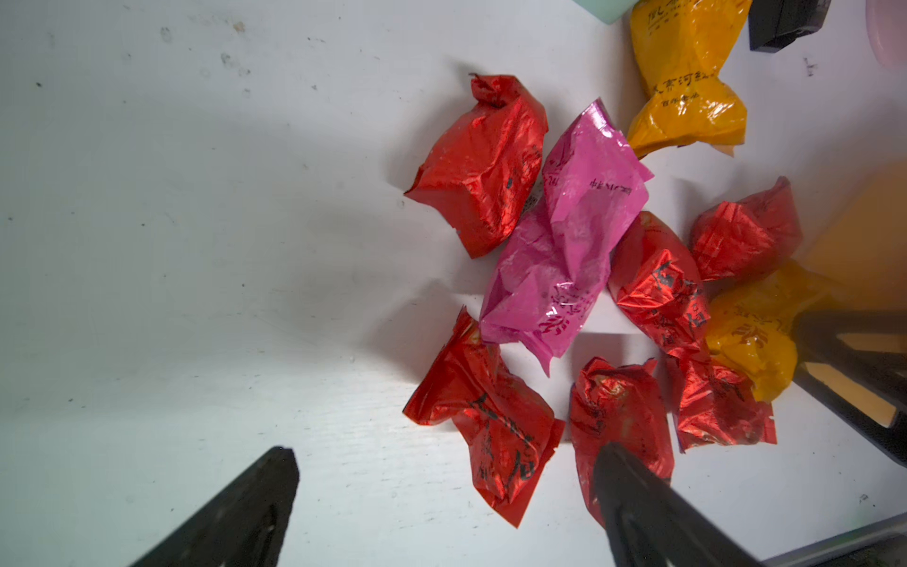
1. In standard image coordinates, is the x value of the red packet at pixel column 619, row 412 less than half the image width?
no
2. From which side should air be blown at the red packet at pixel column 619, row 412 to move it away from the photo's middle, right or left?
left
